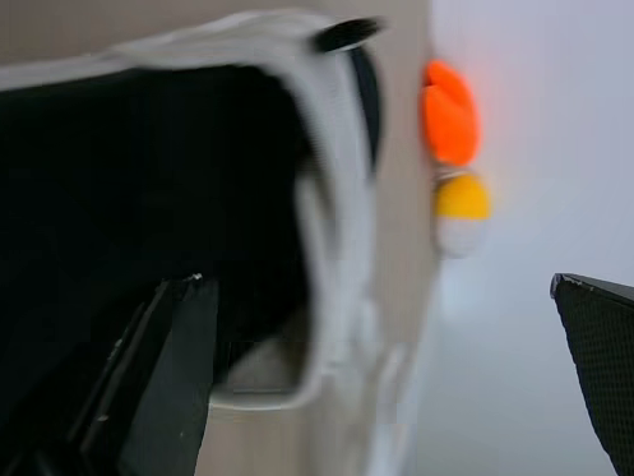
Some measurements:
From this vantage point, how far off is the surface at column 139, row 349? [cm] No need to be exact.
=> Around 7 cm.
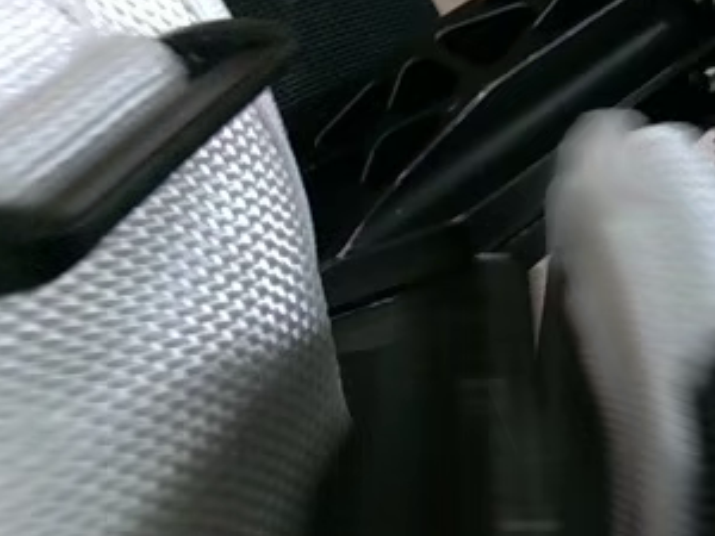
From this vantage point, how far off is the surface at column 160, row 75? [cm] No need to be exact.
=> Around 7 cm.
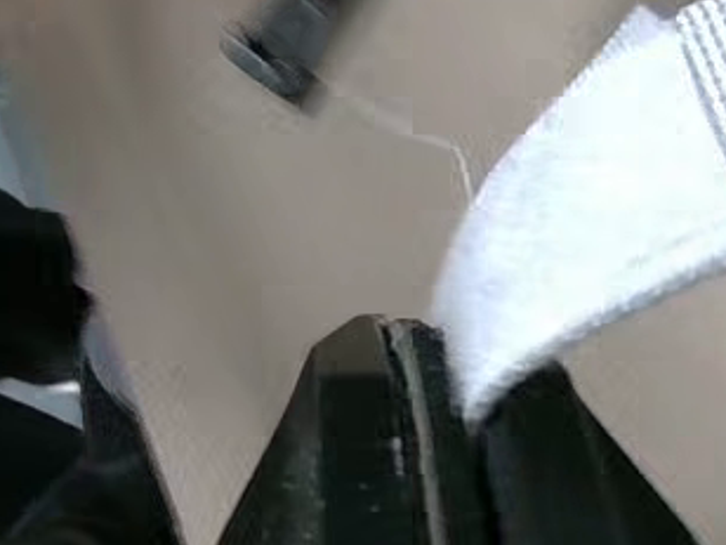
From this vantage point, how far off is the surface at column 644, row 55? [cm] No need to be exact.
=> Around 7 cm.
